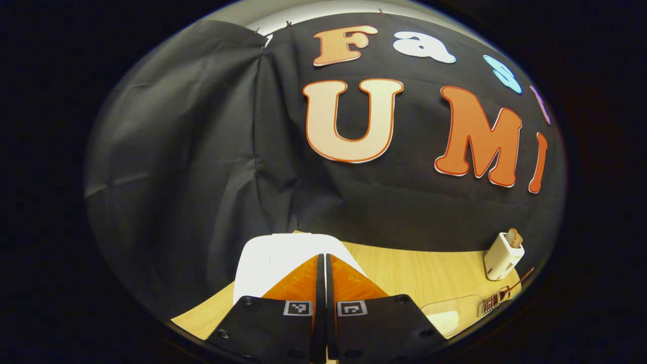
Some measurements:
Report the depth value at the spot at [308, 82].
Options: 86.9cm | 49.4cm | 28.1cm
49.4cm
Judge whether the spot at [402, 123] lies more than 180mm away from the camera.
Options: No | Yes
Yes
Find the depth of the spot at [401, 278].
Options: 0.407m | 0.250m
0.407m
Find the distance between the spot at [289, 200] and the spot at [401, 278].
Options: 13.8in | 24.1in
24.1in
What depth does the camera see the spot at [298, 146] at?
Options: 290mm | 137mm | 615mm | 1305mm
615mm
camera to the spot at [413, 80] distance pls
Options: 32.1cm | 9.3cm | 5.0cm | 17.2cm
32.1cm
